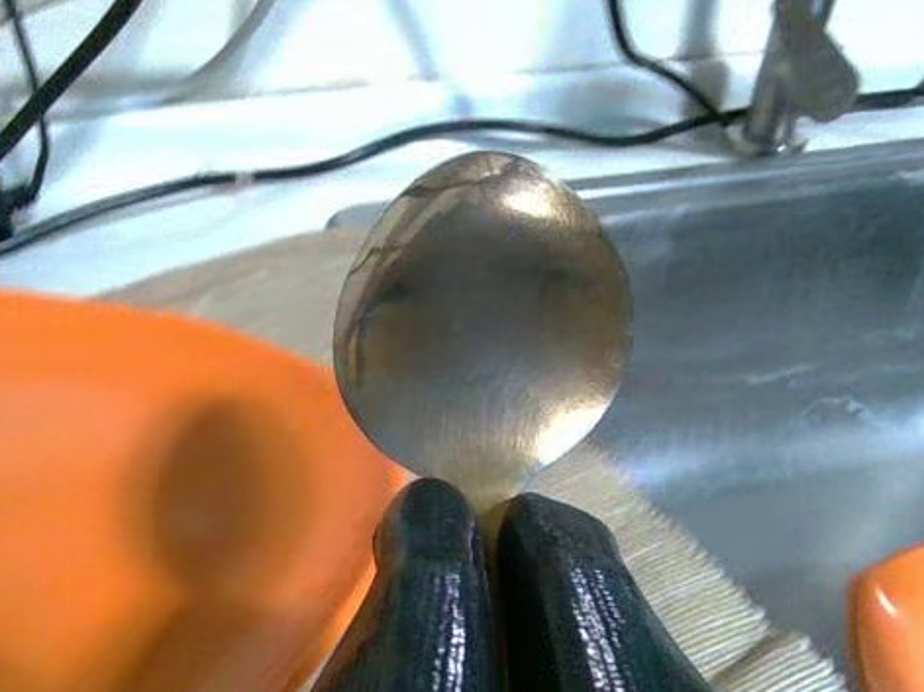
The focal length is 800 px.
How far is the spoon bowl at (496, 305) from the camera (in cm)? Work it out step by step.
Real size ≈ 4.6 cm
Edge pixels: (401, 461), (568, 189)
Size in the image = √((568 − 401)² + (461 − 189)²) = 319 px
Distance = focal length × real size ÷ size in the image = 800 × 4.6 ÷ 319 = 11.5 cm
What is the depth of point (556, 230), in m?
0.11
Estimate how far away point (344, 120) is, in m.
0.42
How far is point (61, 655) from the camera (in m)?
0.17
